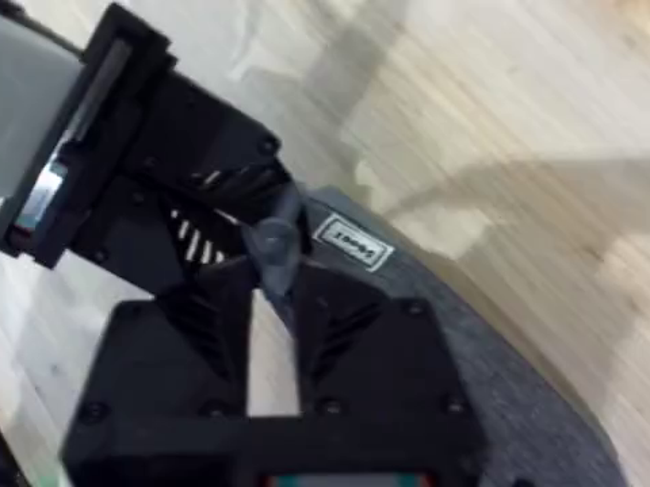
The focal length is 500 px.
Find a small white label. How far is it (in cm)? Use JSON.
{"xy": [336, 232], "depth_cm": 25.4}
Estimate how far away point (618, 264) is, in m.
0.241
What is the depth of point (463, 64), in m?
0.268
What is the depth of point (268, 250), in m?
0.203
